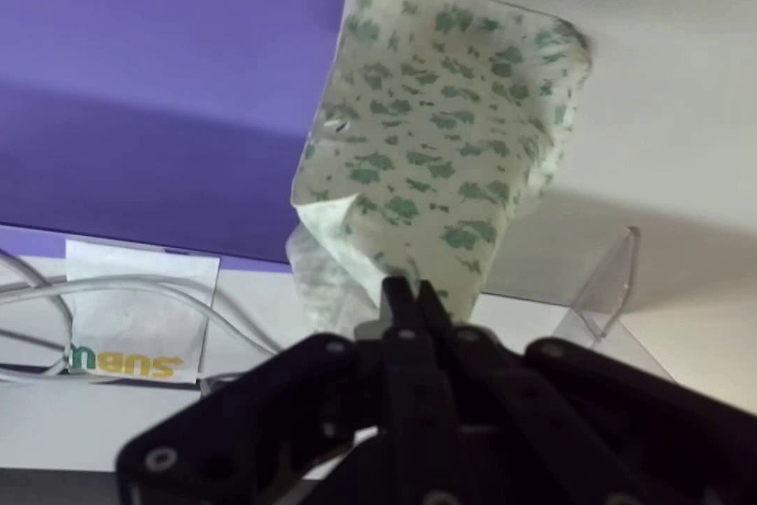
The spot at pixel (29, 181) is 0.000 m above the table.
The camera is 0.377 m above the table.
